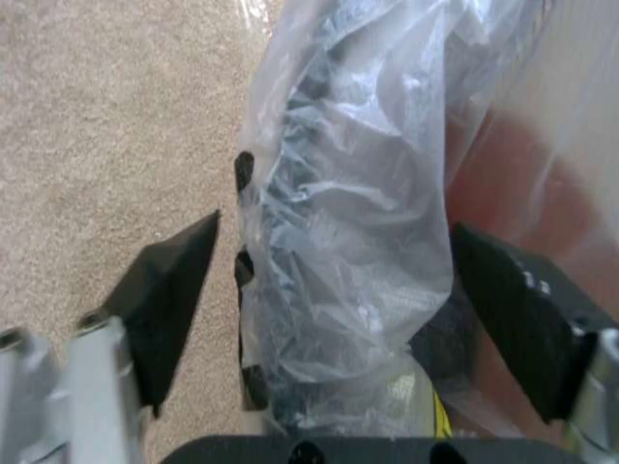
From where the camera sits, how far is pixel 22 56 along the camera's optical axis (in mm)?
313

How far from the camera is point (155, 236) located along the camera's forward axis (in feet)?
0.983

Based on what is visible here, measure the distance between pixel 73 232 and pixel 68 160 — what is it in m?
0.055

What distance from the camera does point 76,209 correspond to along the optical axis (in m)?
0.293

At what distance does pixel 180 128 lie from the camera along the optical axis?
1.047 feet

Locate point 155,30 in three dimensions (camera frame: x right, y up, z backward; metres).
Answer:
(-0.167, 0.161, -0.334)

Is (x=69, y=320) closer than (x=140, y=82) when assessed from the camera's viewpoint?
Yes

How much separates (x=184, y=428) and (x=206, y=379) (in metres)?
0.036

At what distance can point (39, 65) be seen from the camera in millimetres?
313

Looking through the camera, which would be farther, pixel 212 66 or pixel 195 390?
pixel 212 66

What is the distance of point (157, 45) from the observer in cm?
33.2

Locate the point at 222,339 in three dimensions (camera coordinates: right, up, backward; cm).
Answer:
(-8.2, -7.6, -29.3)

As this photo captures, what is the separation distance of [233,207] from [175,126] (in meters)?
0.087

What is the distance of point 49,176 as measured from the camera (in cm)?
29.5

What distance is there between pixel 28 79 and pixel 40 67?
14mm

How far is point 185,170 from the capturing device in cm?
31.3

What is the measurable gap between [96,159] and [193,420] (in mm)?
209

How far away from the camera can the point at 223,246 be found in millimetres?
307

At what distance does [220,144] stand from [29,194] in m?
0.179

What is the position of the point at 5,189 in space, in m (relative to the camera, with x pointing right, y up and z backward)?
(-0.284, 0.029, -0.289)
